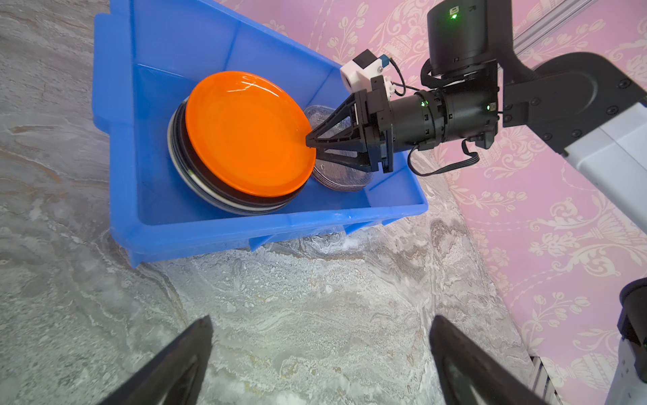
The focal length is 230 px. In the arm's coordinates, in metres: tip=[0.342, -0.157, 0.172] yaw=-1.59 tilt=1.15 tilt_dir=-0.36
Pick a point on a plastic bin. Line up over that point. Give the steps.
Plastic bin: at (119, 140)
Going straight down, the gripper lands at: (216, 342)
Error right in the picture ~ -0.104 m
Error up in the picture ~ 0.093 m
Picture right, in the arm's axes = (cos(yaw), sin(yaw)) = (cos(-1.59), sin(-1.59)) = (-0.019, -1.000)
Picture up, in the arm's axes = (-sin(yaw), cos(yaw)) = (1.000, -0.019)
Move = error right * picture right + error up * picture up = -0.104 * (-0.019, -1.000) + 0.093 * (1.000, -0.019) = (0.095, 0.102) m
New position = tip + move = (0.342, -0.157) + (0.095, 0.102) = (0.437, -0.055) m
Distance to move = sqrt(0.095**2 + 0.102**2) = 0.139 m
Lined up before the move (within 0.02 m)? 0.139 >= 0.02, so no
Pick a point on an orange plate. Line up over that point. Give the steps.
Orange plate: at (245, 133)
Going straight down, the gripper lands at: (216, 342)
Error right in the picture ~ -0.025 m (measured in the arm's xy plane; from this camera angle, the point appears right of the landing spot)
Error up in the picture ~ 0.193 m
Picture right, in the arm's axes = (cos(yaw), sin(yaw)) = (cos(-1.59), sin(-1.59)) = (-0.019, -1.000)
Picture up, in the arm's axes = (-sin(yaw), cos(yaw)) = (1.000, -0.019)
Move = error right * picture right + error up * picture up = -0.025 * (-0.019, -1.000) + 0.193 * (1.000, -0.019) = (0.193, 0.021) m
New position = tip + move = (0.342, -0.157) + (0.193, 0.021) = (0.535, -0.136) m
Distance to move = sqrt(0.193**2 + 0.021**2) = 0.194 m
Lined up before the move (within 0.02 m)? 0.194 >= 0.02, so no
